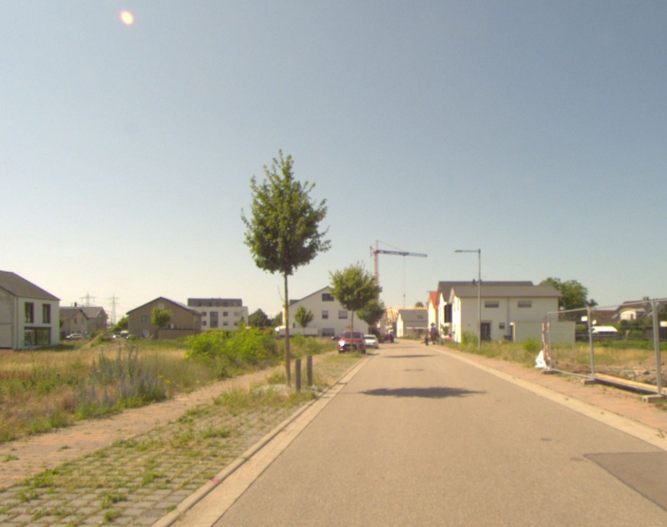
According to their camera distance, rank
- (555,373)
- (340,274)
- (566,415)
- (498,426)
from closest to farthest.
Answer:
1. (498,426)
2. (566,415)
3. (555,373)
4. (340,274)

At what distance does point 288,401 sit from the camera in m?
12.2

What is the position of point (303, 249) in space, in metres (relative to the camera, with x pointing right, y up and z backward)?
(-0.68, 0.32, -13.71)

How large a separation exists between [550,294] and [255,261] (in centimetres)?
5592

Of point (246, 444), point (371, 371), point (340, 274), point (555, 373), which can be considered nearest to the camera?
point (246, 444)

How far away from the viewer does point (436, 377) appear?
18.2 meters

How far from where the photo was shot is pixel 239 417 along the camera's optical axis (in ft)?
33.6

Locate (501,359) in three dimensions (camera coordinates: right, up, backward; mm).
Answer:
(8248, -4623, -25141)

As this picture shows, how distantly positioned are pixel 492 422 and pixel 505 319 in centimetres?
5734

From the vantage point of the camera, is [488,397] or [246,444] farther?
[488,397]

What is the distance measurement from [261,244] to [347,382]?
5.77 meters

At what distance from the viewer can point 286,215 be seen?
13.7 m

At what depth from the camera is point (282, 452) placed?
7.53 meters

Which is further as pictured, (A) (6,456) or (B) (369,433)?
(B) (369,433)

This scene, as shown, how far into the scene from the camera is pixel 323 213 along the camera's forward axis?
1421 cm

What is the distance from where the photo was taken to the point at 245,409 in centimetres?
1112

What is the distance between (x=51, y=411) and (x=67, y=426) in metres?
0.83

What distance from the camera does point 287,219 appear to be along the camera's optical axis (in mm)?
13731

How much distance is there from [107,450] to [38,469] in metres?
1.09

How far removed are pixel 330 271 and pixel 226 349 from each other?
13093 mm

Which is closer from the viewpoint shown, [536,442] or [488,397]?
[536,442]

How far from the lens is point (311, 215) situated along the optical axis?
14.3 m

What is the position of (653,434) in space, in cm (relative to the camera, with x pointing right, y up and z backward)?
(473, -249, -726)
